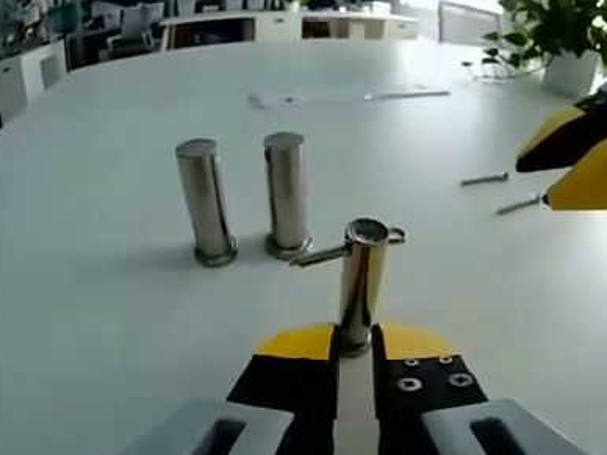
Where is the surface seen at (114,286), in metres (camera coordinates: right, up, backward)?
(-0.106, -0.036, -0.164)

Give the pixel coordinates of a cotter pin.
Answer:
(330, 250)

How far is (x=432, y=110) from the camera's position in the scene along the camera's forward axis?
387 millimetres

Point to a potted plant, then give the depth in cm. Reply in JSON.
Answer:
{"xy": [576, 24], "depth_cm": 42.1}

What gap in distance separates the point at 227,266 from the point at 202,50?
78.1 centimetres

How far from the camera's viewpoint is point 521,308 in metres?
0.147

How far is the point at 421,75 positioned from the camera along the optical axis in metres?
0.542

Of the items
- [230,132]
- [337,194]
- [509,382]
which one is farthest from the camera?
[230,132]

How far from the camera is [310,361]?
8.8cm

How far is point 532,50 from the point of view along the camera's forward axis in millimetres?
505

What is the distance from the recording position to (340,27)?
129.96 inches

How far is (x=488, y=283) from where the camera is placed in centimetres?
16.4

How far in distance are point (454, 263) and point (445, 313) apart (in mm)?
38

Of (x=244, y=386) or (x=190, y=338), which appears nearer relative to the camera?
(x=244, y=386)

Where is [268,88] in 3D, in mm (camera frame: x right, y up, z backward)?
(-55, 198, -447)

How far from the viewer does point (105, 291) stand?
16.0 cm

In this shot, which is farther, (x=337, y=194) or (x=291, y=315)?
(x=337, y=194)

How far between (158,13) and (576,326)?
5236 mm

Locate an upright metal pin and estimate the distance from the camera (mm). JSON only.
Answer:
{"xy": [362, 274], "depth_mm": 107}

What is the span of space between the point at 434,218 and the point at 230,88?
0.364 meters
